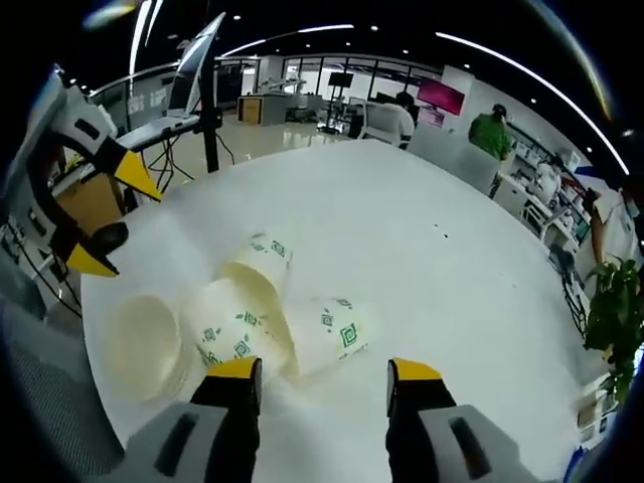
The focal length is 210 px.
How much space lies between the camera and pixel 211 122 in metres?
0.408

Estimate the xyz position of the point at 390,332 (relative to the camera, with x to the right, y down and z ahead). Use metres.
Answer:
(0.078, 0.087, 0.223)

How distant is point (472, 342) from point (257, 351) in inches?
10.60

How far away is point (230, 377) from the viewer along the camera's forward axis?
77 millimetres

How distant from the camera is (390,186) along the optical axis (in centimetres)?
51.0

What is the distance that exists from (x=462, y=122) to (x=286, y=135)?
346.9cm

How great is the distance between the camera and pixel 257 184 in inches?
16.46

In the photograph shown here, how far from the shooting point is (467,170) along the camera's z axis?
73.0 centimetres

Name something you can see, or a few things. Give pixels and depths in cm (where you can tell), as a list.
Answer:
- screen [187,76]
- table [433,231]: 39.1 cm
- green plant [614,312]
- cups [146,342]

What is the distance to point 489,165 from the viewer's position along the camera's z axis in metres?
0.660

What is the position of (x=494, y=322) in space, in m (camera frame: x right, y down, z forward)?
(0.276, 0.106, 0.245)

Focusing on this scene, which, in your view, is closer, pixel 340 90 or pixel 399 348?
pixel 399 348

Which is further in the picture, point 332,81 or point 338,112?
point 338,112

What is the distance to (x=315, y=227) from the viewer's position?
0.336 meters

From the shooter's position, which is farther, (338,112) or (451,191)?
(338,112)

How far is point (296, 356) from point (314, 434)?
8.7cm

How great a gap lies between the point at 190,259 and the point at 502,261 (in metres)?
0.627

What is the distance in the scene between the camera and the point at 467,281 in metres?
0.303
